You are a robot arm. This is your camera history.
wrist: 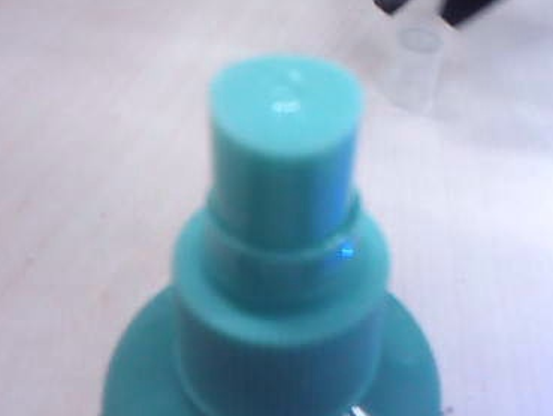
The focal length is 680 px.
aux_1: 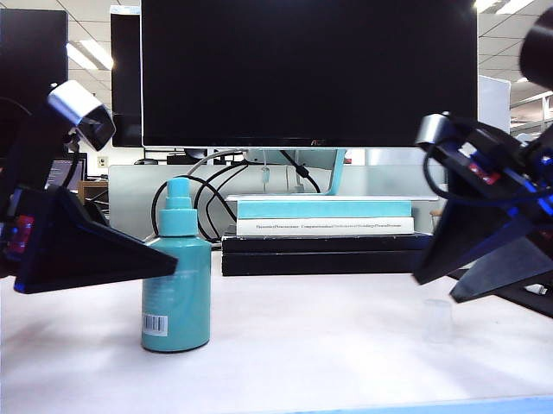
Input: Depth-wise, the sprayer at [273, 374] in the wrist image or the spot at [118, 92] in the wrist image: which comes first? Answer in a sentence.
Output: The sprayer at [273, 374] in the wrist image is closer.
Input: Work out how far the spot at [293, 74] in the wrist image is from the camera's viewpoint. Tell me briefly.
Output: 7.0 centimetres or so.
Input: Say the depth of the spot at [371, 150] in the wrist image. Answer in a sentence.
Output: Its depth is about 23.6 centimetres.
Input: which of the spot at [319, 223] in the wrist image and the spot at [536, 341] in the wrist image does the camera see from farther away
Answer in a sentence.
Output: My answer is the spot at [536, 341] in the wrist image.
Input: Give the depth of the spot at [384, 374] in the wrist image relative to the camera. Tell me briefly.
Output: Roughly 8.9 centimetres from the viewpoint.
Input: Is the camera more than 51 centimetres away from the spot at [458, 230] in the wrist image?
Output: No.
